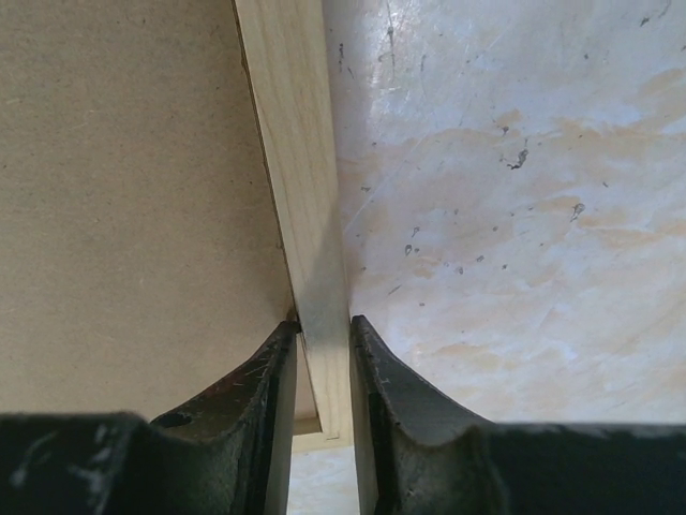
Q: Sideways, where's the wood strip @ (282, 29) compared to the fingertips?
A: left 0.6 cm
Q: What is the depth value of the wood strip @ (282, 29)?
A: 9.2 cm
